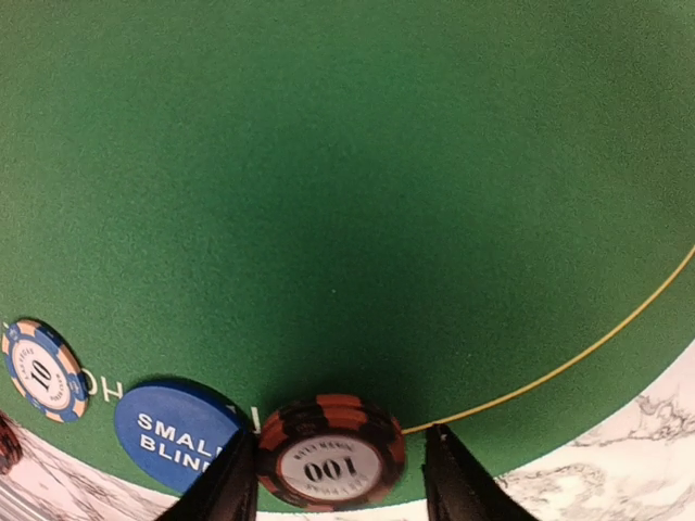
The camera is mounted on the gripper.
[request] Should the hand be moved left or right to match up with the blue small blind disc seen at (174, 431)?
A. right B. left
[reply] B. left
